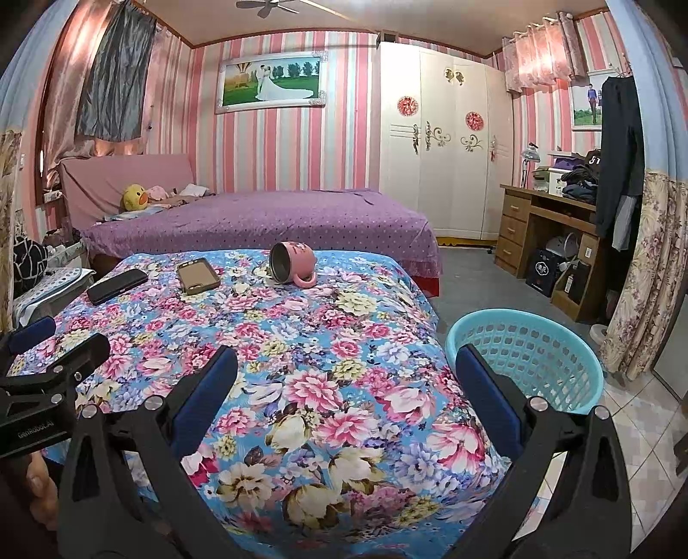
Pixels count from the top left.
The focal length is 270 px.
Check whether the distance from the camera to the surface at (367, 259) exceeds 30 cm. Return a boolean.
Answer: True
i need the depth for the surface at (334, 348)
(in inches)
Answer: Close to 12.5 in.
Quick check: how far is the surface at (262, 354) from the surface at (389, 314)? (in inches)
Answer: 7.4 in
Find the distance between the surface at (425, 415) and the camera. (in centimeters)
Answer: It's 21.7 cm away.
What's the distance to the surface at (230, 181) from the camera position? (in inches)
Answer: Roughly 113.6 in.
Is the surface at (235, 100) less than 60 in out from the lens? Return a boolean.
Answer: False
